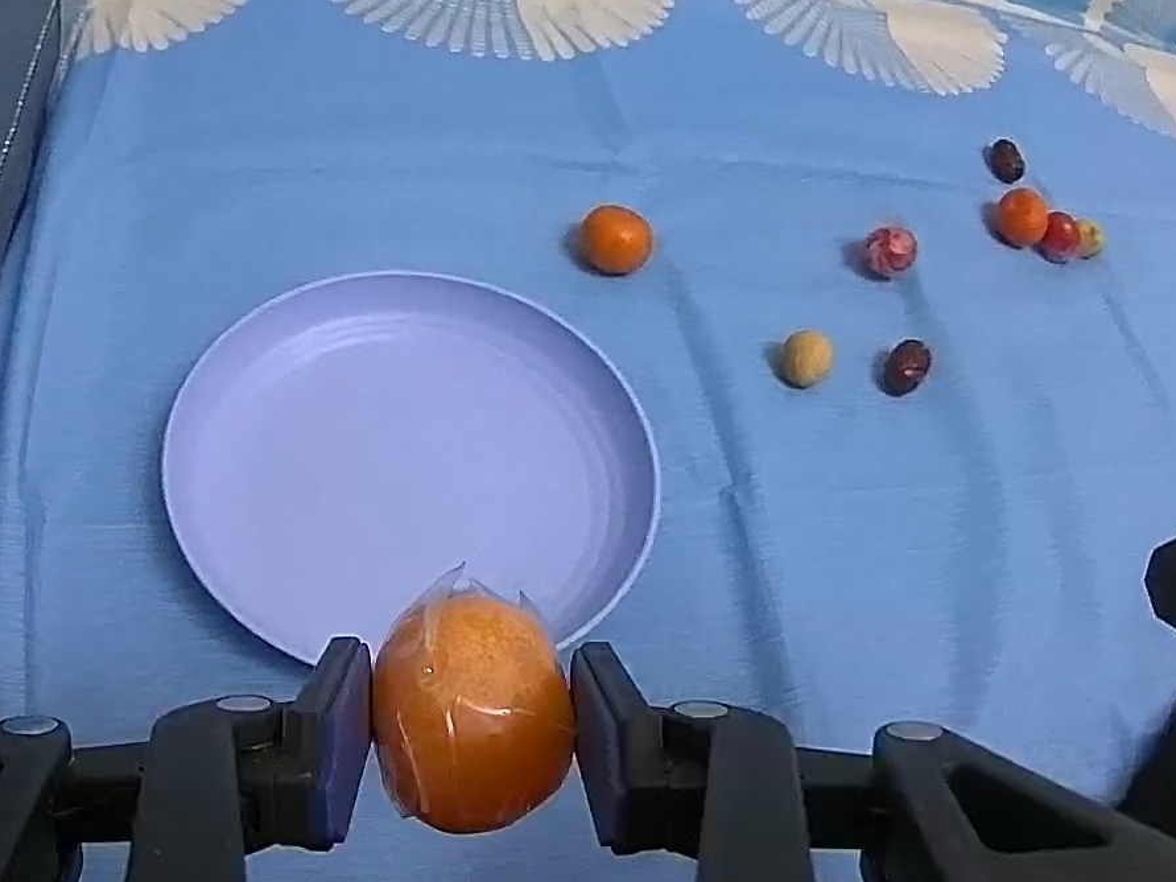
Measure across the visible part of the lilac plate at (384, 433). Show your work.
True size ~ 20.3 cm
Edges: (163, 479), (654, 448)
Size in pixels = sqrt((654 - 163)**2 + (479 - 448)**2) = 492 px
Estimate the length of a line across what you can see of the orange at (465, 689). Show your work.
True size ~ 3.3 cm
Edges: (445, 596), (497, 828)
Size in pixels = sqrt((497 - 445)**2 + (828 - 596)**2) = 238 px
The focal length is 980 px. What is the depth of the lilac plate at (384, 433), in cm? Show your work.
Distance = focal length * true size / size in pixels = 980 * 20.3 / 492 = 40.4 cm
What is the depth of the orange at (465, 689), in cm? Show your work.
Distance = focal length * true size / size in pixels = 980 * 3.3 / 238 = 13.6 cm
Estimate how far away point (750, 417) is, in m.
0.456
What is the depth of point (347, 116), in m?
0.559
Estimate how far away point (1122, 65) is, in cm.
74.0
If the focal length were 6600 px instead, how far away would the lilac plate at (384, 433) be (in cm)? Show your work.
Distance = focal length * true size / size in pixels = 6600 * 20.3 / 492 = 272.3 cm
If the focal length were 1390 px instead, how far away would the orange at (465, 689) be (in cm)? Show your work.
Distance = focal length * true size / size in pixels = 1390 * 3.3 / 238 = 19.3 cm
